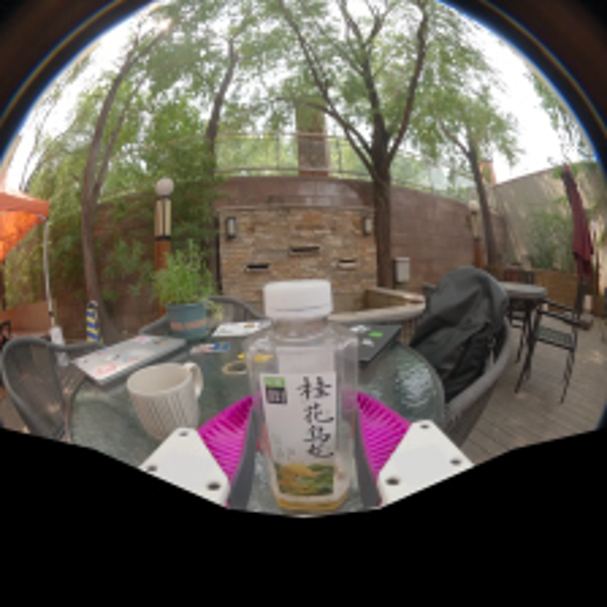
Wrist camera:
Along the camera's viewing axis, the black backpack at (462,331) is 0.51 meters out.
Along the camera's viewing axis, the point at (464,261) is 4.36 meters out.
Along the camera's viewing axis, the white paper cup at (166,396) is 0.20 meters out.
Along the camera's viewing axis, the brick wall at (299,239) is 3.43 meters out.
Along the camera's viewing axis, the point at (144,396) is 0.19 meters out.
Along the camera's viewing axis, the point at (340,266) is 3.62 meters out.
